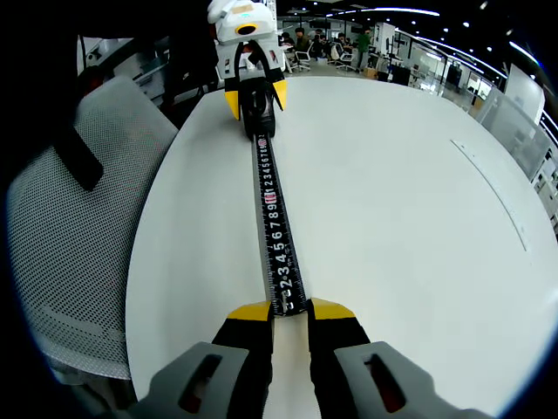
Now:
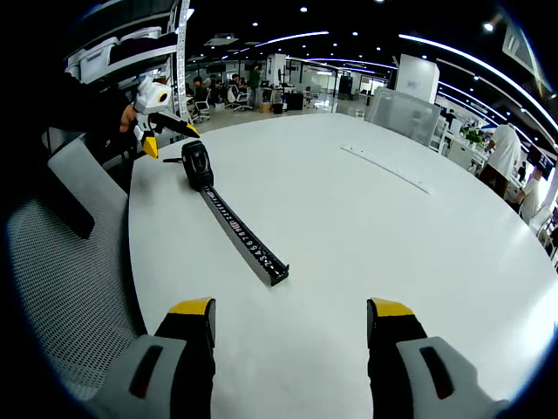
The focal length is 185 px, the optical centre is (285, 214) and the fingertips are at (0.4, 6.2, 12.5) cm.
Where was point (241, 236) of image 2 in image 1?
[270, 218]
